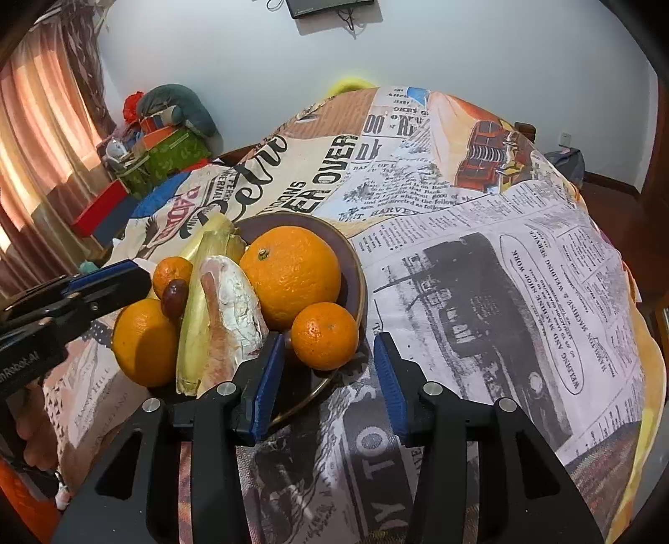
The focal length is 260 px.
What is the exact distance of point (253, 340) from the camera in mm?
111

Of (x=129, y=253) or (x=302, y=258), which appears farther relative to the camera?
(x=129, y=253)

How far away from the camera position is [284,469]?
108 mm

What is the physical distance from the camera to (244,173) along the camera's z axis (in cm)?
38.2

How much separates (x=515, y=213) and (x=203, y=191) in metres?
0.421

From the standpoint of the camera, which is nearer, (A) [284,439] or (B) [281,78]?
(A) [284,439]

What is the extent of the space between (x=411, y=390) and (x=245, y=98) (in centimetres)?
161.8

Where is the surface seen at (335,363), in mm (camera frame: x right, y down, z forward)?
(4, 41, 120)

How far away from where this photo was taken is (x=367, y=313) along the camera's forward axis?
0.162m

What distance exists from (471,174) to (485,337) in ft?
0.686

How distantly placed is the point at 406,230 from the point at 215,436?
192 mm

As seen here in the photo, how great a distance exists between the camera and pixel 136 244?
328mm

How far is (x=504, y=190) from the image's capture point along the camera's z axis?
0.724 feet

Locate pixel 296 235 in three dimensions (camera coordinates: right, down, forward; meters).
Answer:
(-0.018, -0.024, 0.148)

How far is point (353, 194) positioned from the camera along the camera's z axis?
0.926 ft

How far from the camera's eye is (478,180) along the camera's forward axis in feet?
0.788

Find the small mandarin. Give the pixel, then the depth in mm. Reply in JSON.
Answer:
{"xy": [325, 336], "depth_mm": 118}
